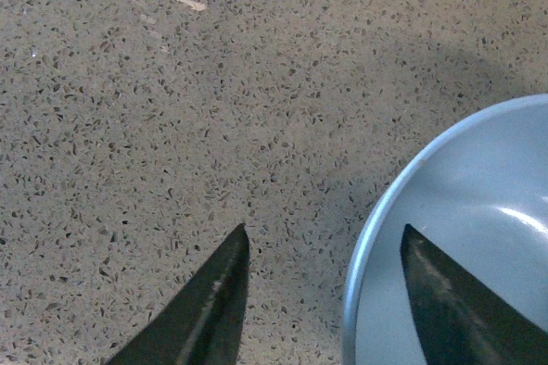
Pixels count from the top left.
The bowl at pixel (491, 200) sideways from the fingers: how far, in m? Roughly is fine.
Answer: right 0.07 m
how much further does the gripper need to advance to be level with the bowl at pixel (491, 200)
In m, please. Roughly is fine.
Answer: around 0.03 m
